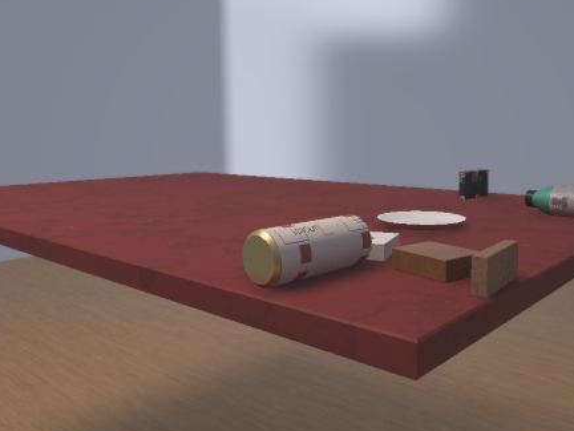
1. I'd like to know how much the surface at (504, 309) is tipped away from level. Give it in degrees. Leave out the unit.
90
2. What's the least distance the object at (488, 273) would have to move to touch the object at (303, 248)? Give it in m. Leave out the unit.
0.124
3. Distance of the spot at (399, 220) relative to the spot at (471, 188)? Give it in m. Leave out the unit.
0.353
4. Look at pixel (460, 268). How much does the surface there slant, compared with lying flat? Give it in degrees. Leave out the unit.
90
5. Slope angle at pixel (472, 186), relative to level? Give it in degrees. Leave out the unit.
90
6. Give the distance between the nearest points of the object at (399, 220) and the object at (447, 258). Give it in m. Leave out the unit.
0.169
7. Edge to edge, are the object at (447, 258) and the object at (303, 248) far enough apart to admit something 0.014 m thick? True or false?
True
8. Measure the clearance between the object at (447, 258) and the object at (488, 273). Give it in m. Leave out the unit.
0.017
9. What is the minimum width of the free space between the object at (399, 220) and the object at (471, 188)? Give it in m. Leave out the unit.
0.278
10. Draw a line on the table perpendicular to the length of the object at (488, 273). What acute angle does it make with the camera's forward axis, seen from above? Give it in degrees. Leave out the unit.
50
